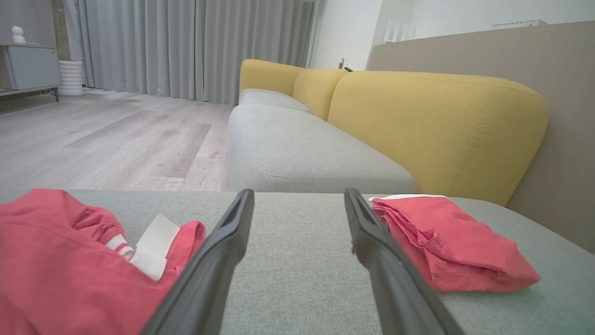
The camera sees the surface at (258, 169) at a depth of 0.60 m.
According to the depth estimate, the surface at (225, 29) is 2.97 m from the camera.
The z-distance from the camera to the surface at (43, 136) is 1.30 m.
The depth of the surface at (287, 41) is 3.21 m.
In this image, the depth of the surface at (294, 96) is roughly 2.58 m.
